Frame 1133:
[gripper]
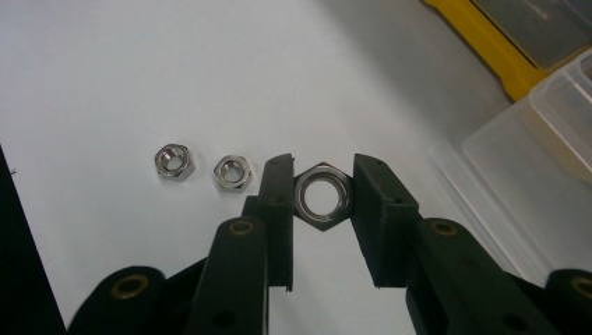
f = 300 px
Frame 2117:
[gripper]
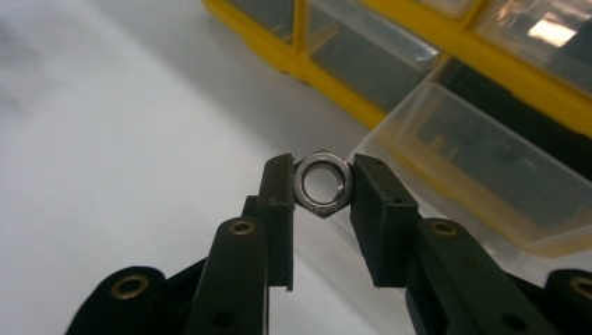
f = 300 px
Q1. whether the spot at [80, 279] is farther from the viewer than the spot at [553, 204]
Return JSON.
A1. {"result": true}

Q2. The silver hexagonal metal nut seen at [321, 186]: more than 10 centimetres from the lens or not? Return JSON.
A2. {"result": true}

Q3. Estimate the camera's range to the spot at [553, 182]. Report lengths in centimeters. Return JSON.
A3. {"result_cm": 16.3}

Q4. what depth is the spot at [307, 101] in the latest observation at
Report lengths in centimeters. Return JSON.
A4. {"result_cm": 29.0}

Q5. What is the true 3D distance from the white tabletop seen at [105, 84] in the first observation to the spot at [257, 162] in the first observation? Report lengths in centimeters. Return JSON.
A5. {"result_cm": 12.2}

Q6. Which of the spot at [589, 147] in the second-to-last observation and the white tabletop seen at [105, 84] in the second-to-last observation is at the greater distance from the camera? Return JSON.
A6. {"result": "white tabletop seen at [105, 84] in the second-to-last observation"}

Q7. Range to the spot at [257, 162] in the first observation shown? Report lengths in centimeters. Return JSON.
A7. {"result_cm": 20.1}

